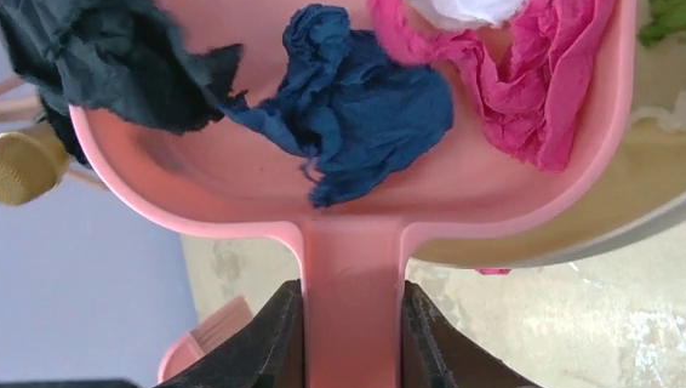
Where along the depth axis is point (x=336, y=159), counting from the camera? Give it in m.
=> Around 0.143 meters.
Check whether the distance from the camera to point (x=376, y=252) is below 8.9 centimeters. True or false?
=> False.
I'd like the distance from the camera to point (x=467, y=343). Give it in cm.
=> Around 9.5 centimeters.
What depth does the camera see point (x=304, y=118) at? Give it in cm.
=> Around 14.1 centimeters.
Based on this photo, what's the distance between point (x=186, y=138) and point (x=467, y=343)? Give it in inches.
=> Around 3.9 inches.
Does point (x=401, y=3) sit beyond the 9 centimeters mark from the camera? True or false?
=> True.
